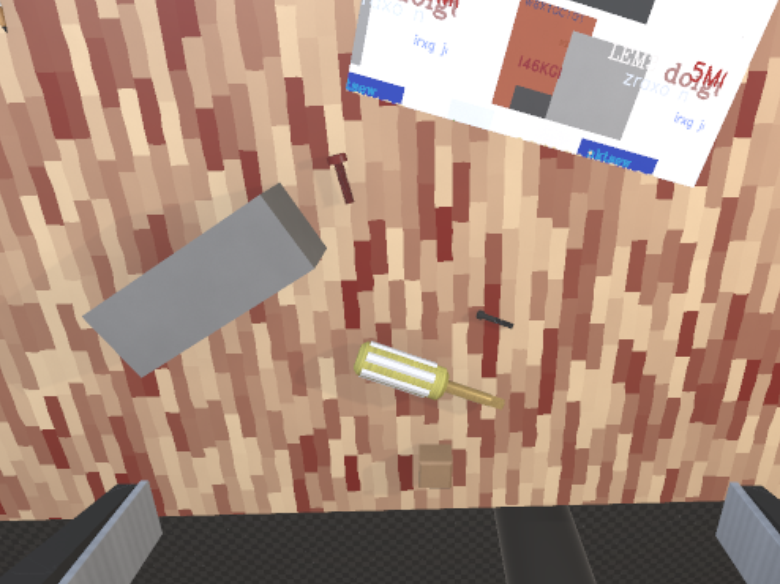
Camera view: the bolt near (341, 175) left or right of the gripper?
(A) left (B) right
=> A
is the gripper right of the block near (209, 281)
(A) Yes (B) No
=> A
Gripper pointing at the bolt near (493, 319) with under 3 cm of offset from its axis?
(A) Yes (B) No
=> B
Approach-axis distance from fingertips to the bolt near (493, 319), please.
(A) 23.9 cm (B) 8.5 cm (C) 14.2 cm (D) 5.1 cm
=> A
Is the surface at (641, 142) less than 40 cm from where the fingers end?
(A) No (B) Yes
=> B
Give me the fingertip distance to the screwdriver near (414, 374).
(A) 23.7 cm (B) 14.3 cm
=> A
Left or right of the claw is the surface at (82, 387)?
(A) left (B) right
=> A
